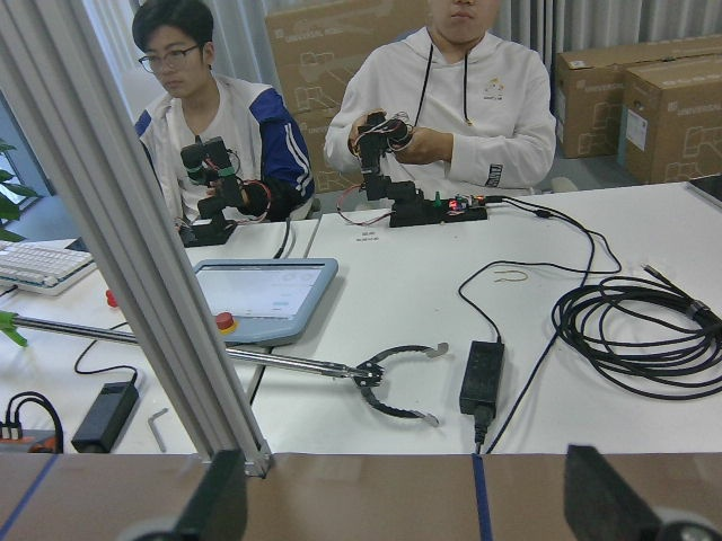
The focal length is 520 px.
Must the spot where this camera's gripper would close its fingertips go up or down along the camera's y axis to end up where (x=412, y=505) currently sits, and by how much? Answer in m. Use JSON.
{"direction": "down", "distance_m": 0.160}

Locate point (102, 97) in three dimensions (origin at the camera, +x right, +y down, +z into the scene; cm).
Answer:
(-16.6, -11.0, 33.3)

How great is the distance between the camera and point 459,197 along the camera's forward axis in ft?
3.55

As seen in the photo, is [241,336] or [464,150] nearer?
[241,336]

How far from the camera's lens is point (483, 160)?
1.29 metres

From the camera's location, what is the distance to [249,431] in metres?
0.51

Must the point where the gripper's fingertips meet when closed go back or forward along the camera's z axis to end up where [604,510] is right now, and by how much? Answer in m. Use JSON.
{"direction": "back", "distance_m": 0.039}

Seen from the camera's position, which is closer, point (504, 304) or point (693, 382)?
point (693, 382)

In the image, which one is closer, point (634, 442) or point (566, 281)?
point (634, 442)

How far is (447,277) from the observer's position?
0.90 m

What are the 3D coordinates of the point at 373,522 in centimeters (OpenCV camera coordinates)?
(1.0, 23.0, 47.9)

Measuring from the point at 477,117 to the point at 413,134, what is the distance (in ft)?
0.57

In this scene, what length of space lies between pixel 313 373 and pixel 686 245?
64.4cm

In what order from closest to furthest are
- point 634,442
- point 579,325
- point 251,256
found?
point 634,442 < point 579,325 < point 251,256

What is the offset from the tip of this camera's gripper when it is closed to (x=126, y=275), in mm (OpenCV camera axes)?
(-194, -54, 244)

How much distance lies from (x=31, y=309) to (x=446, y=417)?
2.804ft

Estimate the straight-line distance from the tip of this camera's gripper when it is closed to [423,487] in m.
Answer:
0.37

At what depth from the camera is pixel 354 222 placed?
112.0 centimetres

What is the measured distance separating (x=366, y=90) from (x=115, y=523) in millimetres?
1156

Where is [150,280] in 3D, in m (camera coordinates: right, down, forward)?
(-0.163, 0.007, 0.403)

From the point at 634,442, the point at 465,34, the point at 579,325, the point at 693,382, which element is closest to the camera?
the point at 634,442

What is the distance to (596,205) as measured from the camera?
1014mm

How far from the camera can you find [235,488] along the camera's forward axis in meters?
0.13

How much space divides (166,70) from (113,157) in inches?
43.75

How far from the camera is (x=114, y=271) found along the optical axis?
40.4 cm

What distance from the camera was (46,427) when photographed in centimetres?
72.0

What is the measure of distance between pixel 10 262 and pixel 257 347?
73.4cm
